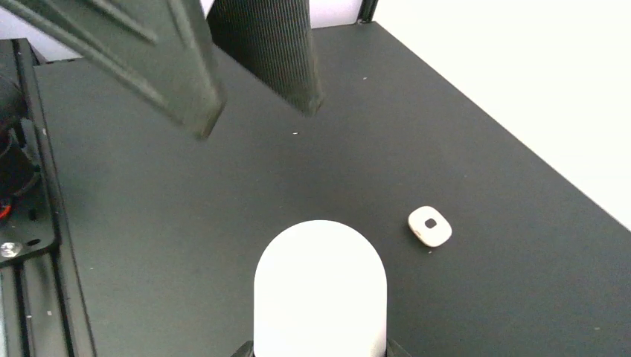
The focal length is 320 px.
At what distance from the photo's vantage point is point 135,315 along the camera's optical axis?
0.991 ft

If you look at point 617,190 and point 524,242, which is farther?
point 617,190

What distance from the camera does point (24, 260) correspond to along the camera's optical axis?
31.2 cm

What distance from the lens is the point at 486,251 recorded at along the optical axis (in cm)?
42.7

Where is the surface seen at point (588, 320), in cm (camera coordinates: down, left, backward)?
(17.3, -33.9, -39.1)

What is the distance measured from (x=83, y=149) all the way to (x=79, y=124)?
0.048 meters

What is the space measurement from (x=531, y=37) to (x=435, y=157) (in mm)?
273

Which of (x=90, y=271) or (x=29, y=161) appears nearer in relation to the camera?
(x=90, y=271)

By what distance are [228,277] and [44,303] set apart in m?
0.165

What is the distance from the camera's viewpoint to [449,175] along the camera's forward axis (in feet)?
1.656

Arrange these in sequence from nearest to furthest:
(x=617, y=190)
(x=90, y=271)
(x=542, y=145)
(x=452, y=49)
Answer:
(x=90, y=271), (x=617, y=190), (x=542, y=145), (x=452, y=49)

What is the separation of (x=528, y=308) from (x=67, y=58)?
793mm

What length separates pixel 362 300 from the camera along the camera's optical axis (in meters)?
0.089

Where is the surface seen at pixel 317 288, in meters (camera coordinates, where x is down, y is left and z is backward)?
(0.030, -0.002, -0.089)

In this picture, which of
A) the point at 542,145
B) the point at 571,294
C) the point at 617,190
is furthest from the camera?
the point at 542,145

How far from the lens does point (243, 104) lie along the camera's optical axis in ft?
1.694

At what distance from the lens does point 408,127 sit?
56.1cm

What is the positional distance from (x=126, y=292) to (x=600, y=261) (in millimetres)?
609

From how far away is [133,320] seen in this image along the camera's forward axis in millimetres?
299

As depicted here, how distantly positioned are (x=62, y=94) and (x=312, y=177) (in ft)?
1.240

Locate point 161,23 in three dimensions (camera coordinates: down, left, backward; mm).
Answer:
(-35, 33, -71)

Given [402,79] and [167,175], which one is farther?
[402,79]

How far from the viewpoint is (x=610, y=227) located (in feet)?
1.650
